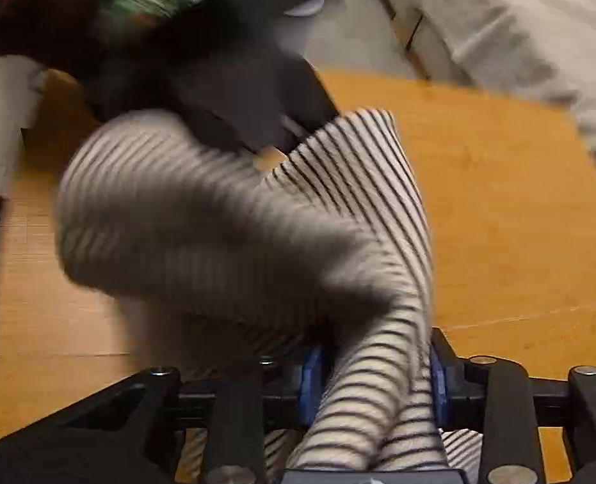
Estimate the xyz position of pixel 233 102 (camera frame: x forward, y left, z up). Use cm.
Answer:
(21.2, 3.1, 6.3)

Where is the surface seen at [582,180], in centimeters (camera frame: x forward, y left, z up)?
(46.1, -31.4, 6.8)

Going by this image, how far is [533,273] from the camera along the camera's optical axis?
0.37 meters

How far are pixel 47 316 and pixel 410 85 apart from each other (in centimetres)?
39.6

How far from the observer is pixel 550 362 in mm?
327

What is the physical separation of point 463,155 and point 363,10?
4.069ft

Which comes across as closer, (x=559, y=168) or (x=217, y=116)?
(x=217, y=116)

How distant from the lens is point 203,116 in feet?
0.69

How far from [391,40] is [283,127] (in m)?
1.31

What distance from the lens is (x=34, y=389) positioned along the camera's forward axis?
238 mm

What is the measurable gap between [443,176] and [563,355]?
0.613ft

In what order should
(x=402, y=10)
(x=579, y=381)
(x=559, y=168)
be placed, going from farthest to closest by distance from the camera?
1. (x=402, y=10)
2. (x=559, y=168)
3. (x=579, y=381)

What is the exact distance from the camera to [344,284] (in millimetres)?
116

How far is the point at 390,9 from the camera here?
4.918ft

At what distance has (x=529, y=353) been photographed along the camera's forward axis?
12.91 inches

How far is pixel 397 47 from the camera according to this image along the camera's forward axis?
1372 mm

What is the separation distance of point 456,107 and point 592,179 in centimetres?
18.5

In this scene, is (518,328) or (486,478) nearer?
(486,478)

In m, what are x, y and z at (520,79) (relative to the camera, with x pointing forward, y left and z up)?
(0.892, -0.463, 0.347)

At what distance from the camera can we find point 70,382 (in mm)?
245

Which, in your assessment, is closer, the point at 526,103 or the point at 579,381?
the point at 579,381

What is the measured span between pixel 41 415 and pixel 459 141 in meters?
0.42

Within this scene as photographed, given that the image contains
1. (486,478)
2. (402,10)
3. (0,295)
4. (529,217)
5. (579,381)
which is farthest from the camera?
(402,10)
